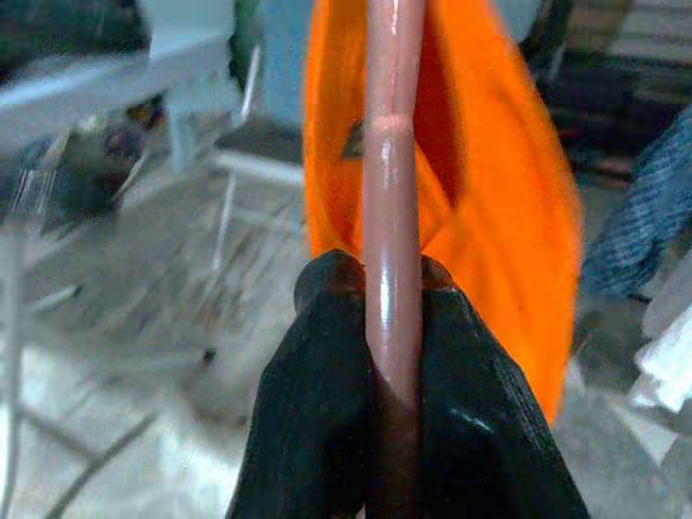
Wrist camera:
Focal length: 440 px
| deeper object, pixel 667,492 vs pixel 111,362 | pixel 111,362 |
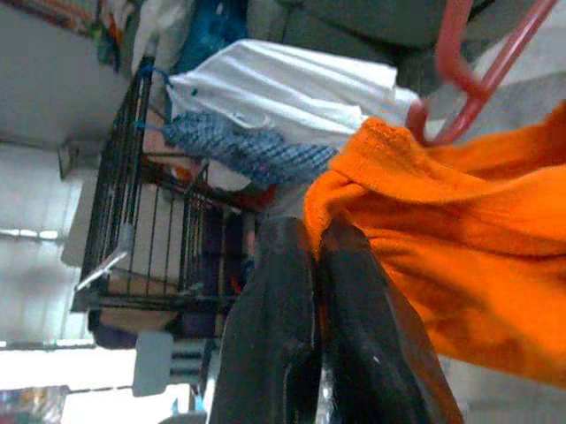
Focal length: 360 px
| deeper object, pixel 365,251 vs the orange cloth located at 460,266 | orange cloth located at 460,266 |
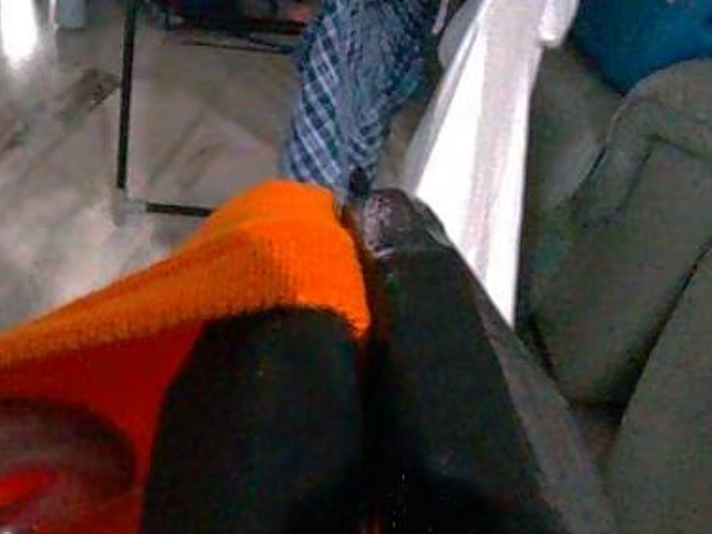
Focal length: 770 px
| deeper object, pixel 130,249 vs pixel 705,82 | pixel 130,249 |
